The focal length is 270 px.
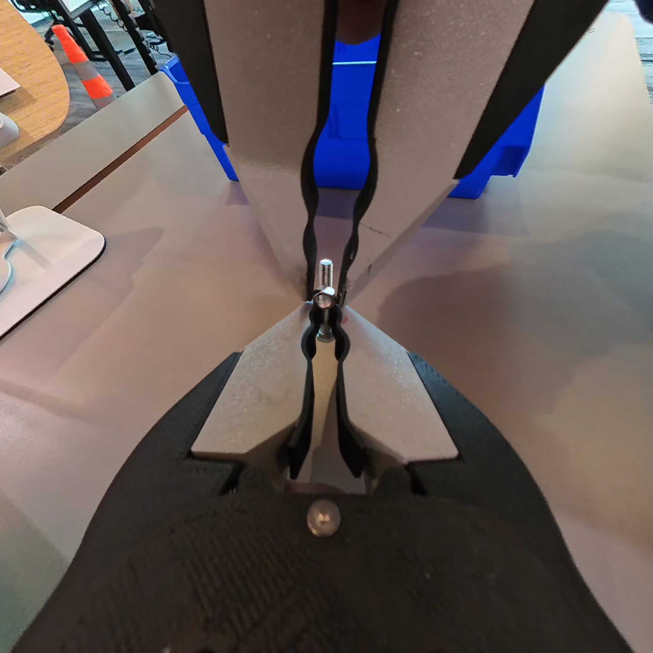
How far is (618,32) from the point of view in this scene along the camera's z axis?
392 mm

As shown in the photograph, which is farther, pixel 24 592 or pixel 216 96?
pixel 24 592

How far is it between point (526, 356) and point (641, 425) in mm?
62

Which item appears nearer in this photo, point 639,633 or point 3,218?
point 639,633

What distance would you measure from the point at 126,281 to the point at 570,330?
355 mm

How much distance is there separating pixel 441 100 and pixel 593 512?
190mm

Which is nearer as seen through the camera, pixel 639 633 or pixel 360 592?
pixel 360 592

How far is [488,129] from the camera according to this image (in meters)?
0.07

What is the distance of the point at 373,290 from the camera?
21.5 cm

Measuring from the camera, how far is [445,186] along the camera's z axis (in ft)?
0.25

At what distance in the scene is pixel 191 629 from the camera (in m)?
0.04

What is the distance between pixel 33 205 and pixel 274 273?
0.34 meters

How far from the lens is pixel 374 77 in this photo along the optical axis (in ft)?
0.20

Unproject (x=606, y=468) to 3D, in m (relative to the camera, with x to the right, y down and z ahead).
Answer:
(0.145, 0.074, 0.142)

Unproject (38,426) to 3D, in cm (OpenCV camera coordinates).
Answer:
(-19.9, 6.9, 18.9)

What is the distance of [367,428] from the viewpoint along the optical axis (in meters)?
0.07

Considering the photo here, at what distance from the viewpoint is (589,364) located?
16.9 cm

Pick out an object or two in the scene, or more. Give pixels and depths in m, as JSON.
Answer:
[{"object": "nut", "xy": [324, 296], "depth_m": 0.120}, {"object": "bolt", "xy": [325, 273], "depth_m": 0.118}, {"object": "table", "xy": [141, 282], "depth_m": 0.248}, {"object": "blue bin", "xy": [339, 155], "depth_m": 0.250}]
